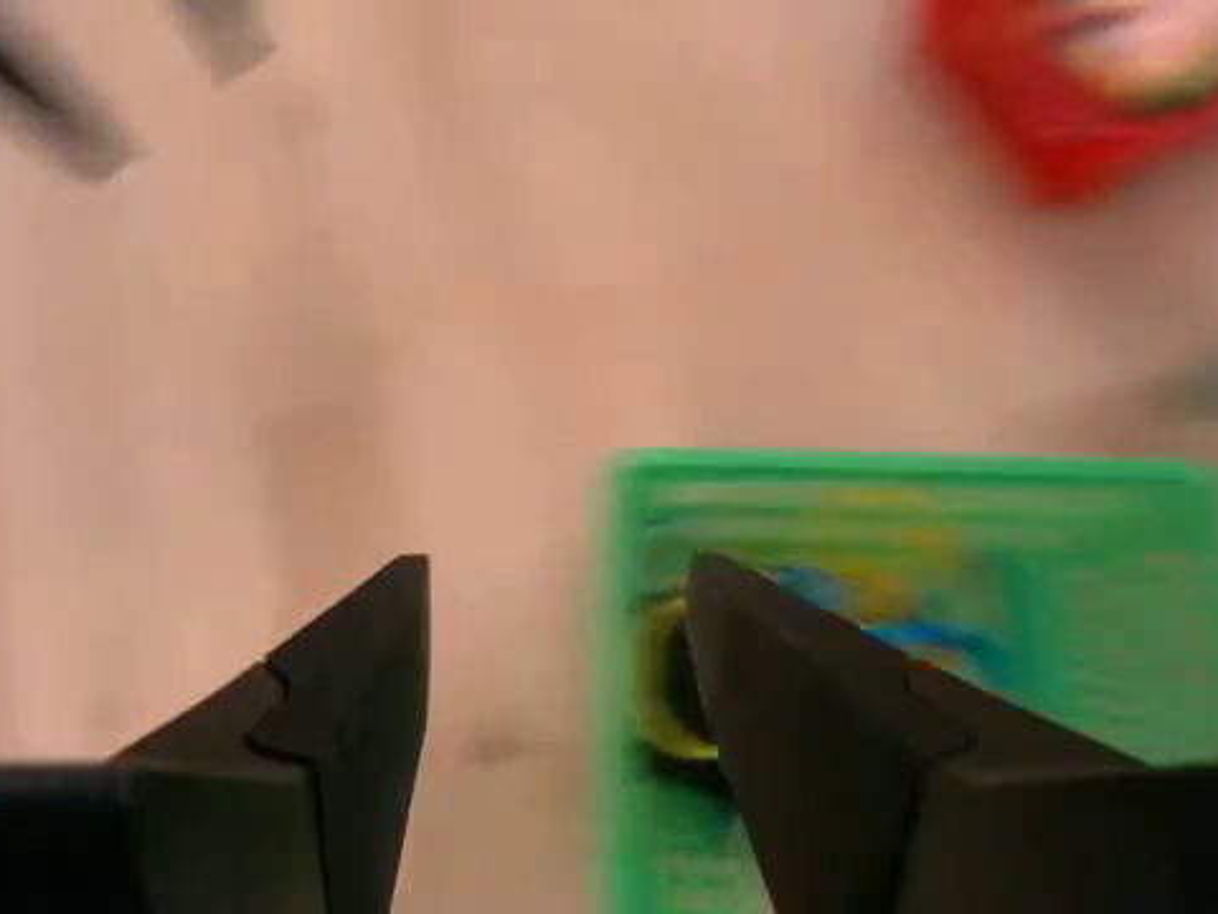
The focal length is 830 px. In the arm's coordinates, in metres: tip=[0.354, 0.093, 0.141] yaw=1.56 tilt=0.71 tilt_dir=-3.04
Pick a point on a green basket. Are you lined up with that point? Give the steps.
Green basket: at (1122, 613)
Where the gripper would land if it went straight down: (577, 684)
Error right in the image ≈ 0.154 m
Error up in the image ≈ 0.018 m
Image right, in the arm's axes = (cos(yaw), sin(yaw)) = (cos(1.56), sin(1.56)) = (0.011, 1.000)
Image up, in the arm's axes = (-sin(yaw), cos(yaw)) = (-1.000, 0.011)
Move = error right × image right + error up × image up = 0.154 × (0.011, 1.000) + 0.018 × (-1.000, 0.011) = (-0.016, 0.154) m
New position = tip + move = (0.354, 0.093) + (-0.016, 0.154) = (0.338, 0.247) m
Length of the move = √((-0.016)² + 0.154²) = 0.155 m
Lined up (within 0.02 m)? 0.155 ≥ 0.02, so no
